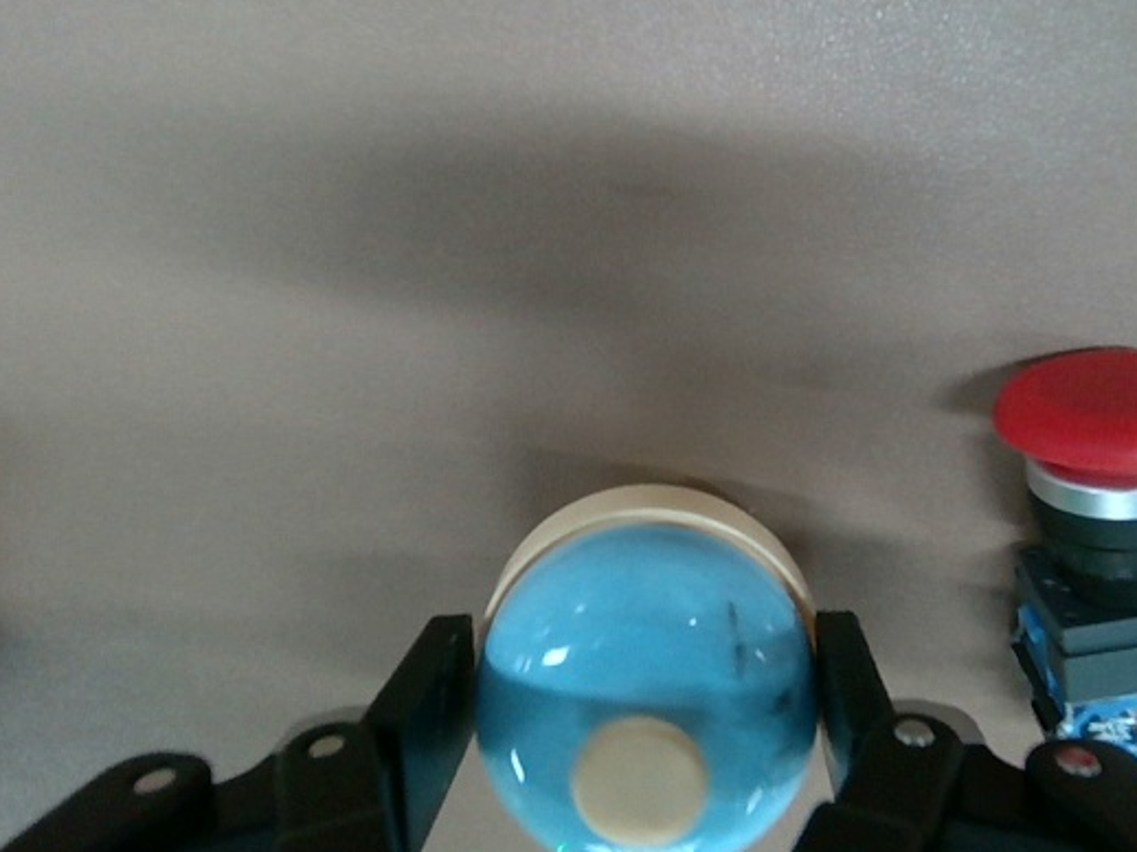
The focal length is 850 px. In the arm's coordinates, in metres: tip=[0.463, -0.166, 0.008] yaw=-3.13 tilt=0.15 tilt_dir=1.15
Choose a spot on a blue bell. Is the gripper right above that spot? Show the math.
Blue bell: pixel (644, 690)
Where the gripper would land: (642, 648)
Offset right in the image ~ 0.004 m
Offset up in the image ~ 0.015 m (measured parallel to the ground, though from here the point appears below the landing spot)
Image right, in the arm's axes = (cos(yaw), sin(yaw)) = (cos(-3.13), sin(-3.13)) = (-1.000, -0.012)
Image up, in the arm's axes = (-sin(yaw), cos(yaw)) = (0.012, -1.000)
Move = offset right * image right + offset up * image up = 0.004 * (-1.000, -0.012) + 0.015 * (0.012, -1.000) = (-0.004, -0.015) m
New position = tip + move = (0.463, -0.166) + (-0.004, -0.015) = (0.459, -0.181) m
Distance to move = sqrt((-0.004)**2 + (-0.015)**2) = 0.016 m
Lined up (within 0.02 m)? 0.016 < 0.02, so yes
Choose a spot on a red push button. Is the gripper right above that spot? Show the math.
Red push button: pixel (1120, 532)
Where the gripper would land: (642, 648)
Offset right in the image ~ 0.079 m
Offset up in the image ~ 0.034 m
Image right, in the arm's axes = (cos(yaw), sin(yaw)) = (cos(-3.13), sin(-3.13)) = (-1.000, -0.012)
Image up, in the arm's axes = (-sin(yaw), cos(yaw)) = (0.012, -1.000)
Move = offset right * image right + offset up * image up = 0.079 * (-1.000, -0.012) + 0.034 * (0.012, -1.000) = (-0.079, -0.035) m
New position = tip + move = (0.463, -0.166) + (-0.079, -0.035) = (0.384, -0.201) m
Distance to move = sqrt((-0.079)**2 + (-0.035)**2) = 0.086 m
Lined up (within 0.02 m)? 0.086 >= 0.02, so no
